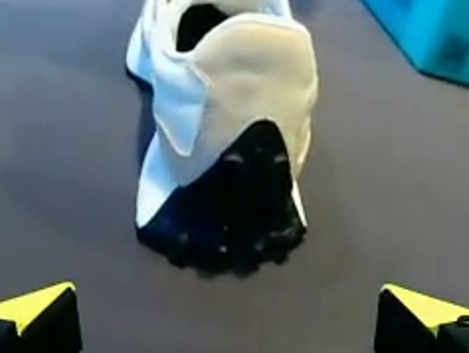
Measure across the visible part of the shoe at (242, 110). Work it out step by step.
Real size ≈ 7.2 cm
Opposite edges: (153, 110), (311, 110)
Size in the image = 311 − 153 = 158 px
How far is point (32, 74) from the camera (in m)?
0.315
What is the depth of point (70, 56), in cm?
34.8
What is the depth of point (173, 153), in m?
0.191
